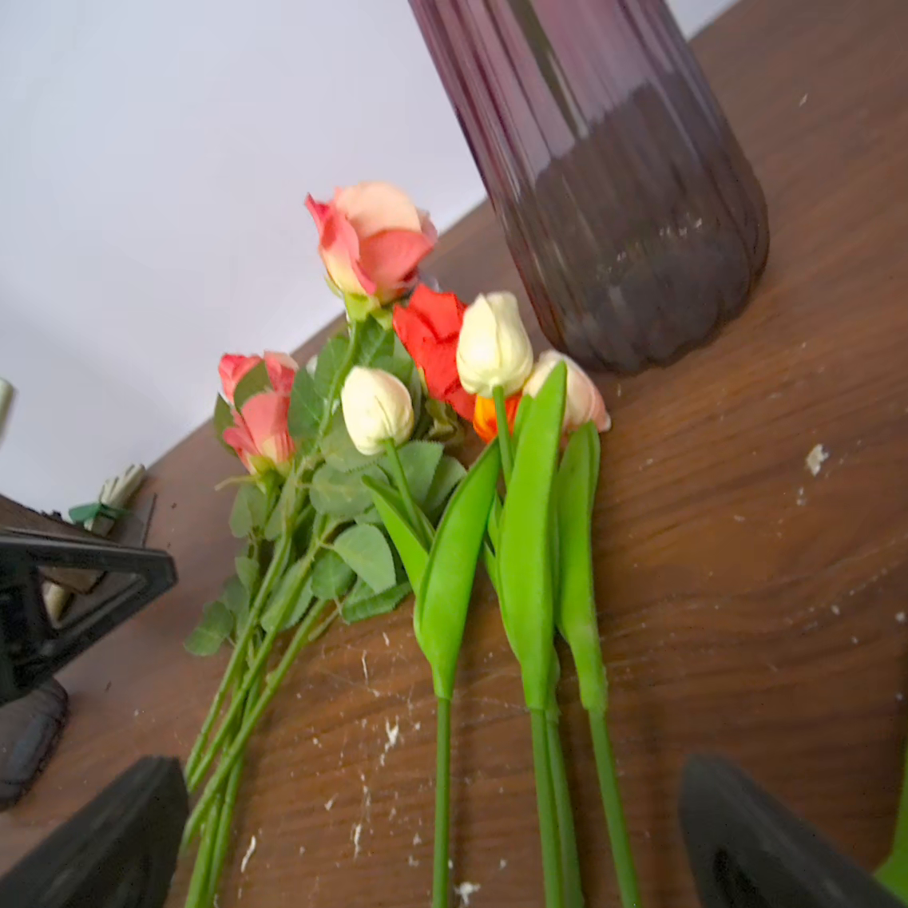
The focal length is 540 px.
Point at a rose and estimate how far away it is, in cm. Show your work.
Pixel: (375, 231)
Edges: (322, 258), (433, 226)
Size in pixels = √((433 - 322)² + (258 - 226)²) = 116 px
Physical size ≈ 6.7 cm
Depth = focal length · physical size / size in pixels = 540 · 6.7 / 116 = 31.2 cm
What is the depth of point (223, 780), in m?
0.271
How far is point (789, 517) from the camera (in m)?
0.178
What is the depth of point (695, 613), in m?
0.181
